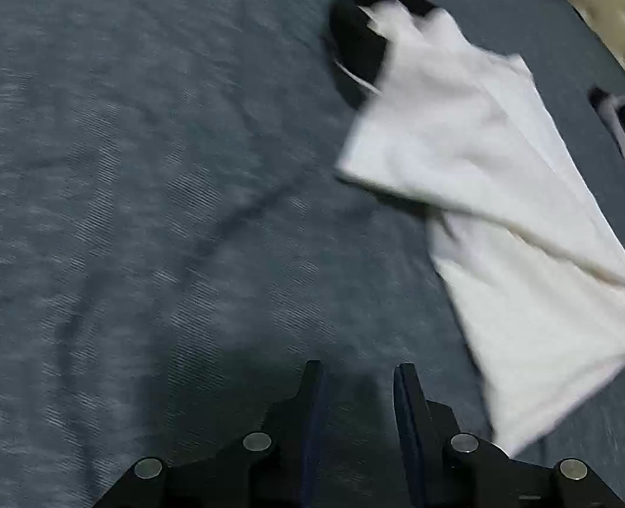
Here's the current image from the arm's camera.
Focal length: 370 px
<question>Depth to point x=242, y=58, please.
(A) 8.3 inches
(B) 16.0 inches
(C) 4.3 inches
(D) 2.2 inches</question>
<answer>(A) 8.3 inches</answer>
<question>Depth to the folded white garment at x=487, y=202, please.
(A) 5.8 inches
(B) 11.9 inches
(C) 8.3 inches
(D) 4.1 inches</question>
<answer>(C) 8.3 inches</answer>
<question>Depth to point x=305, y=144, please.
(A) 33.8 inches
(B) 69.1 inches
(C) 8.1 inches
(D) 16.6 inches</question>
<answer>(C) 8.1 inches</answer>
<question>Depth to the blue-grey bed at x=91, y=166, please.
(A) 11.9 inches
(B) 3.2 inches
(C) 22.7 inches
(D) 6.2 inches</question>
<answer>(D) 6.2 inches</answer>
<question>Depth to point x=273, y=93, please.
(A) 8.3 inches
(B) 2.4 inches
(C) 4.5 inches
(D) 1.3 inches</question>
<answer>(A) 8.3 inches</answer>
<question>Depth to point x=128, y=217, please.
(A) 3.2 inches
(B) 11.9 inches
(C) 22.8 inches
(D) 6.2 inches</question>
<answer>(D) 6.2 inches</answer>
